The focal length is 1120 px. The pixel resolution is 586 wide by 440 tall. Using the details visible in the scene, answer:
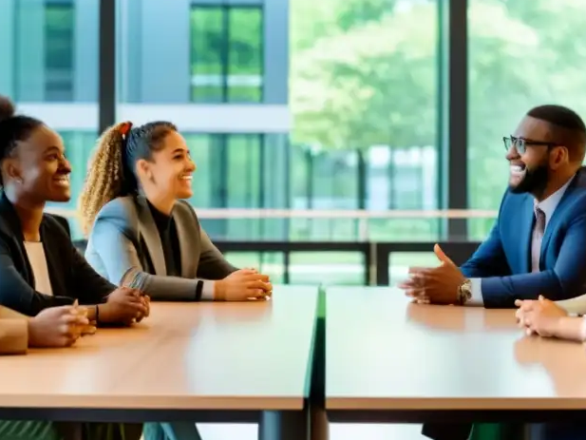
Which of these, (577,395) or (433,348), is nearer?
(577,395)

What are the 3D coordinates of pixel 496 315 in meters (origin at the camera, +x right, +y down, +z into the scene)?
(0.53, 0.25, 2.94)

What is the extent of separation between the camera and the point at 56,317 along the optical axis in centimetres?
233

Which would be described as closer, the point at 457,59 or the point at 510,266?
the point at 510,266

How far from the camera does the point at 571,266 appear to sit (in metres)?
3.07

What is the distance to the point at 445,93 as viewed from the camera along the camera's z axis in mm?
7264

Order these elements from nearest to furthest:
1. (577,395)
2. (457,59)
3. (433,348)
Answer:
(577,395) < (433,348) < (457,59)

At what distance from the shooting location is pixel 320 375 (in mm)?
2416

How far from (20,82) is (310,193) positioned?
2017 millimetres

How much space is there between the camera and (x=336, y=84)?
24.2 feet

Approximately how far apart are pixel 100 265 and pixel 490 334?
1.32 metres

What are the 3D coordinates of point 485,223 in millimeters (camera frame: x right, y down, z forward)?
(1261, 25, 7295)

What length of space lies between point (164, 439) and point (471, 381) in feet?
4.45

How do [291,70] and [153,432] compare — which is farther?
[291,70]

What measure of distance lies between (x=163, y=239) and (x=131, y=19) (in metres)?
4.16

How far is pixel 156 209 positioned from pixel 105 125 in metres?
3.93

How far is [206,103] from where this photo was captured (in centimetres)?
738

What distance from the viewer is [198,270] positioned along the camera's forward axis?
3.70 meters

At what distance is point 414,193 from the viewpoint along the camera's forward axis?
737 centimetres

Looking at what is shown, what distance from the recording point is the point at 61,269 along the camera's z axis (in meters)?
3.01

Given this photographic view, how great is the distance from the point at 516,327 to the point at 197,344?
79 centimetres

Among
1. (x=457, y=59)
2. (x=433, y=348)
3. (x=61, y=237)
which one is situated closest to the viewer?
(x=433, y=348)

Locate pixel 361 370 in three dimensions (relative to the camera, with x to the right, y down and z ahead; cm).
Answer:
(13, 27, 206)
